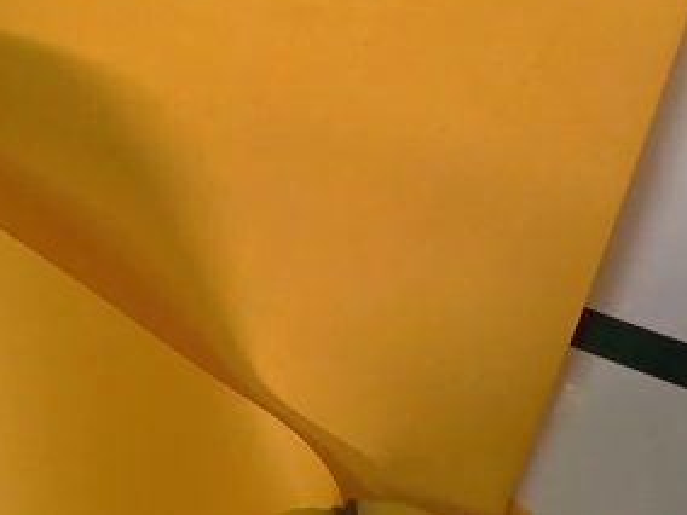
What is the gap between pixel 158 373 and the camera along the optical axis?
100 millimetres

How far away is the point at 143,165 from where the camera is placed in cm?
10.8

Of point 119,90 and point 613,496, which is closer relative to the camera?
point 613,496

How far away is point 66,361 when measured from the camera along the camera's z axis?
99 millimetres

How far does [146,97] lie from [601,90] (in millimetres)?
51

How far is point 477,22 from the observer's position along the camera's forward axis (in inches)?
3.89

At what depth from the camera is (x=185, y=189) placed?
0.348 ft

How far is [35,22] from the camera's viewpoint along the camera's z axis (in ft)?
0.384

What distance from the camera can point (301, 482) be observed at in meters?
0.097

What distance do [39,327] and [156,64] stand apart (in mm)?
33

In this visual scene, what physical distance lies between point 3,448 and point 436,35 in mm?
62

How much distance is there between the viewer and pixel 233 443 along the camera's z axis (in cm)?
9.8

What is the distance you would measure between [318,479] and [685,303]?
1.55 inches

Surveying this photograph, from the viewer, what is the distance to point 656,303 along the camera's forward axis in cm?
9.1

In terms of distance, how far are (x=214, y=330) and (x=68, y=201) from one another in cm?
2.5

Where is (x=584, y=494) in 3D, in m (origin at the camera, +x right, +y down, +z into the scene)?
(0.023, 0.022, 0.091)

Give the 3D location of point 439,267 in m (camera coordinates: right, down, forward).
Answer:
(0.010, 0.001, 0.097)

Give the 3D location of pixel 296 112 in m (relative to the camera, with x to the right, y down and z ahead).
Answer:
(-0.005, -0.016, 0.104)

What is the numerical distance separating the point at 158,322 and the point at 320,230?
0.020 m
